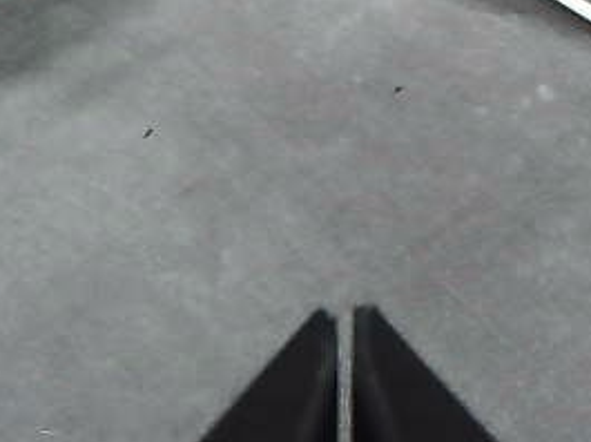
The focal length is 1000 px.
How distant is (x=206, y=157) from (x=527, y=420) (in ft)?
0.620

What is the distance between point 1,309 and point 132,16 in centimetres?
17.5

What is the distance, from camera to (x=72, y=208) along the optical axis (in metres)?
0.471

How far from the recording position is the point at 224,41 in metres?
0.512

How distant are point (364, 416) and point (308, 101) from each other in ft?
1.252

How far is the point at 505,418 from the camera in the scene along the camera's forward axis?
378mm

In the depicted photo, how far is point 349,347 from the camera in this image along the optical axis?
0.406 meters

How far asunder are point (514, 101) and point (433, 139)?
42 millimetres

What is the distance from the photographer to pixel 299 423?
94mm

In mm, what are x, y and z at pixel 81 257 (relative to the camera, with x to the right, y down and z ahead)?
(-94, 16, 454)

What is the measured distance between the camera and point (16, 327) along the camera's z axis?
1.445 ft

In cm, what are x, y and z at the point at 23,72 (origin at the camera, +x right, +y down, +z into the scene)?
(-14.2, -7.8, 52.7)

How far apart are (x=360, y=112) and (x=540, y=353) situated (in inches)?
5.66

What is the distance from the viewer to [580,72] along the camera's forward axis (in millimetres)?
457

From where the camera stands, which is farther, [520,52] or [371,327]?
[520,52]

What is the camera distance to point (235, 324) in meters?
0.421

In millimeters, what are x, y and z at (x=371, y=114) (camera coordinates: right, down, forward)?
(35, -49, 468)

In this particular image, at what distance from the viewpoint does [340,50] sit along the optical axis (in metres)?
0.494

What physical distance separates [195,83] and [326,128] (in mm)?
77
